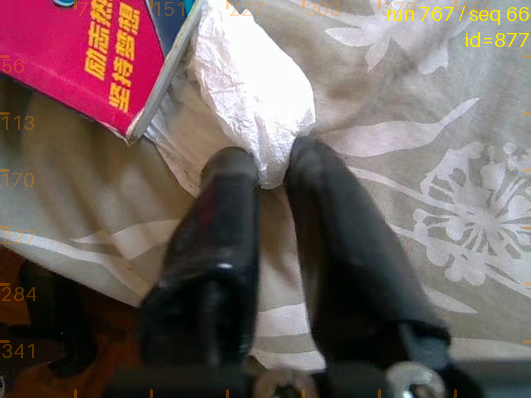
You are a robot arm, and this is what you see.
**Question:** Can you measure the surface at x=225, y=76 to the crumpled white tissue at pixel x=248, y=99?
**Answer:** approximately 0.9 cm

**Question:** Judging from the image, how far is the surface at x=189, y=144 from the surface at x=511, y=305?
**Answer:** approximately 11.5 cm

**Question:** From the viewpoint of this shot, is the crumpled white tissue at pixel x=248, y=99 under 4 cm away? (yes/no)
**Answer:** no

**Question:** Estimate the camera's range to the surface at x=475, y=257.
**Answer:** approximately 10.6 cm

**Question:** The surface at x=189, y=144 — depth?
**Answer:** approximately 9.8 cm

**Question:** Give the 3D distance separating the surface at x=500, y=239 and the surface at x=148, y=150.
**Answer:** approximately 11.4 cm

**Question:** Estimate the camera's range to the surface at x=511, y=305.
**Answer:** approximately 10.7 cm

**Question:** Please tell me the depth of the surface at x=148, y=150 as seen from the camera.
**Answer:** approximately 10.4 cm

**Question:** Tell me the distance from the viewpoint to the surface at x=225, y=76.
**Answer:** approximately 9.5 cm

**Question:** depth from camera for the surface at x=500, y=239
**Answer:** approximately 10.3 cm

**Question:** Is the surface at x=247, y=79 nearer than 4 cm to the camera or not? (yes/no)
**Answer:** no

